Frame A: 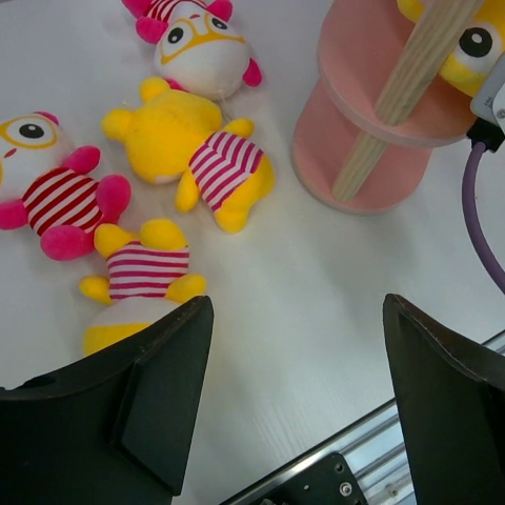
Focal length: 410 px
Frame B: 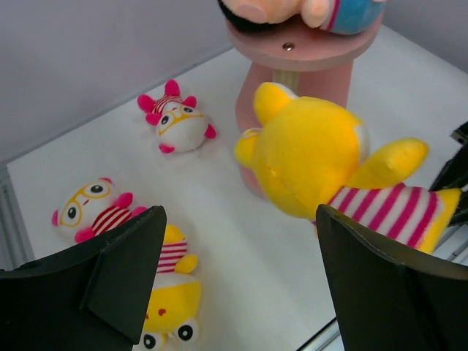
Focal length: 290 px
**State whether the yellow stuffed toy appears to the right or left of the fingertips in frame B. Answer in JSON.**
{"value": "right"}

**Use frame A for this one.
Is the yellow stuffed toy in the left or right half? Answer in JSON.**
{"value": "left"}

